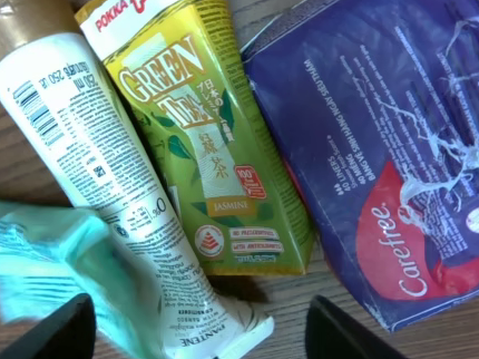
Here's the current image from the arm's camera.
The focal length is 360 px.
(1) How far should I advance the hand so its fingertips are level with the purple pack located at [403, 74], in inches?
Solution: 2.1 in
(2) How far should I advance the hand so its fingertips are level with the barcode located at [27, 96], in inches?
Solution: 2.9 in
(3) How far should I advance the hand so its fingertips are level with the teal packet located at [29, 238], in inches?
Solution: 2.5 in
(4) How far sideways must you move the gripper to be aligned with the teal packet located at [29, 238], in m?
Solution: left: 0.076 m
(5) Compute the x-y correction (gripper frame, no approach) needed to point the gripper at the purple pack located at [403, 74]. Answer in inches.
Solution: right: 2.7 in, up: 2.1 in
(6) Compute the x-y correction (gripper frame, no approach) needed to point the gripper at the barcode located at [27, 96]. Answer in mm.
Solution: left: 70 mm, up: 42 mm
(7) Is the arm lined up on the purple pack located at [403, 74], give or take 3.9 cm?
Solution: no
